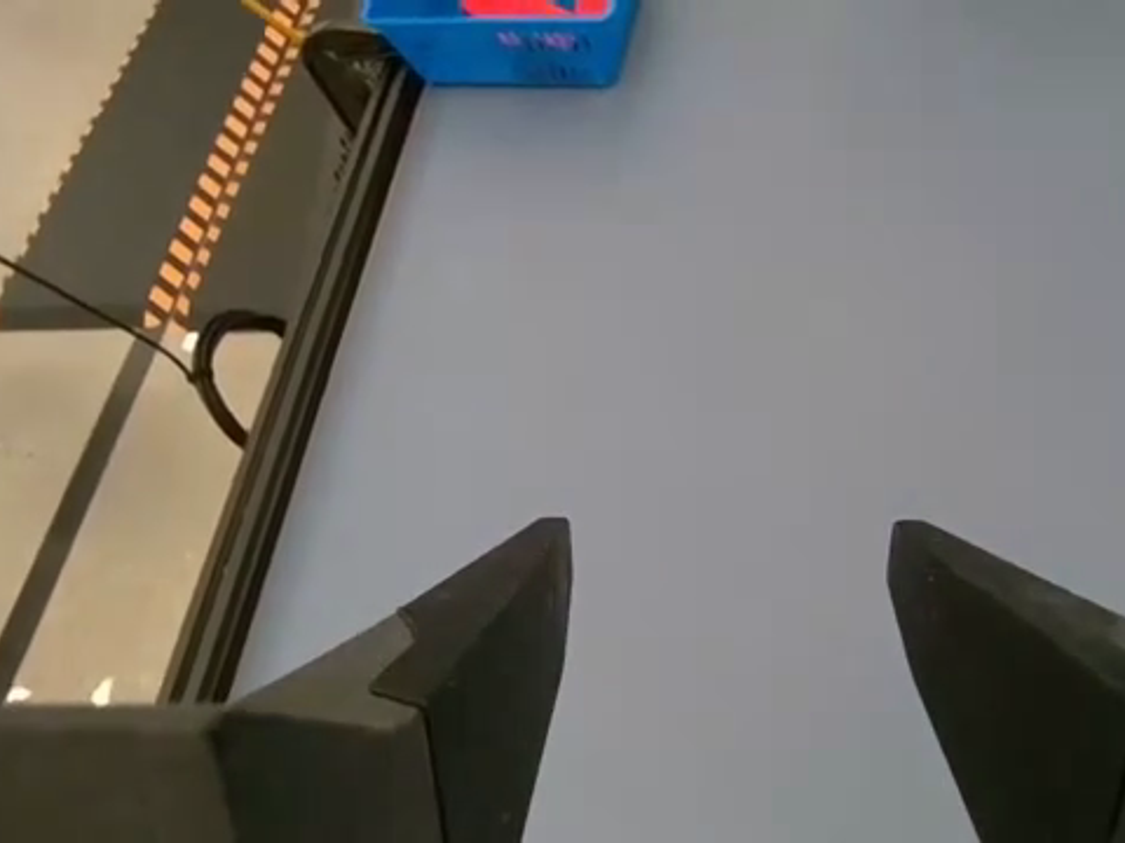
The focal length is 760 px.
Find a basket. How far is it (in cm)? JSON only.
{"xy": [474, 43], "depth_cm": 43.3}
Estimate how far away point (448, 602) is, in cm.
7.8
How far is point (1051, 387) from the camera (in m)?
0.324
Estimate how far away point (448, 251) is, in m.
0.420
